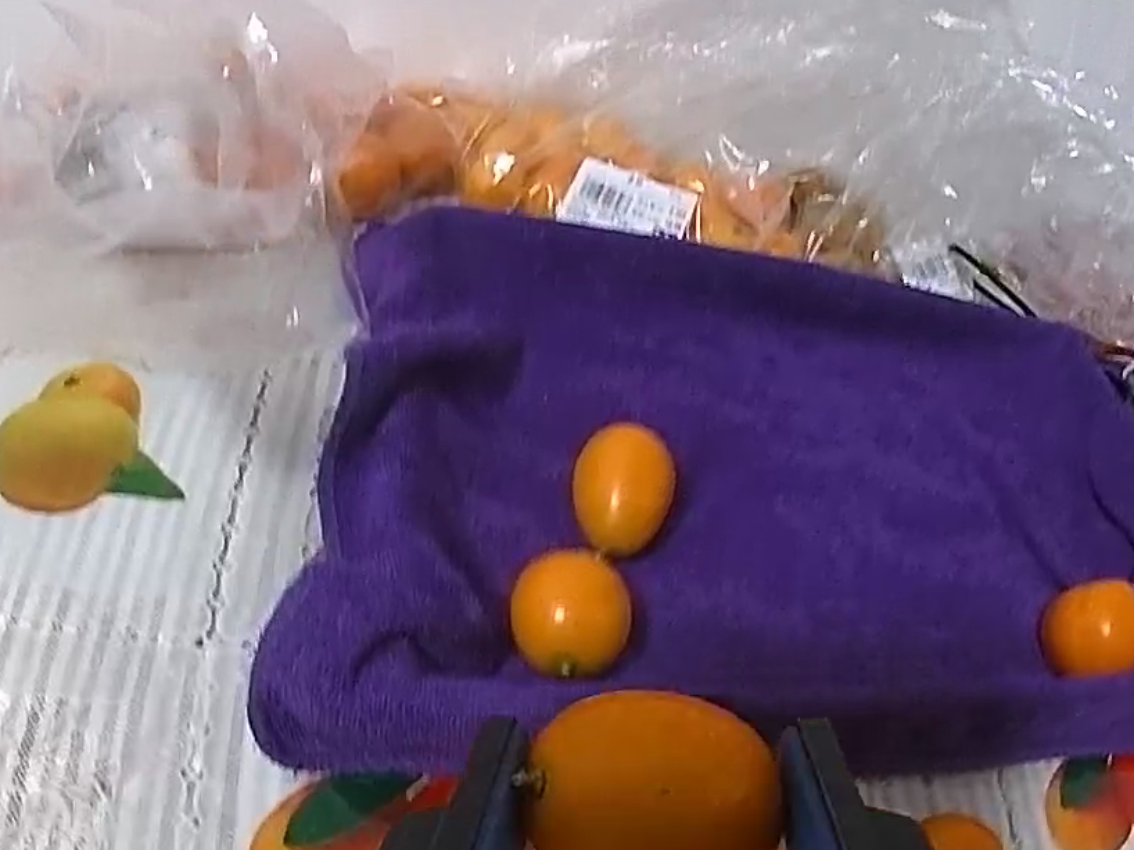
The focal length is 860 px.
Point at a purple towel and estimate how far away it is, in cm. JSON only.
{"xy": [893, 467], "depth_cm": 33.6}
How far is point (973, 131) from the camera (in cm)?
42.4
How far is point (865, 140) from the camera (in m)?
0.407
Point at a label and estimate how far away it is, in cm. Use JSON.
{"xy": [609, 198], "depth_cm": 37.0}
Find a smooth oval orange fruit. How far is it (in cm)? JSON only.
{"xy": [624, 467], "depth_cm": 25.8}
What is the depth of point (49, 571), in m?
0.210
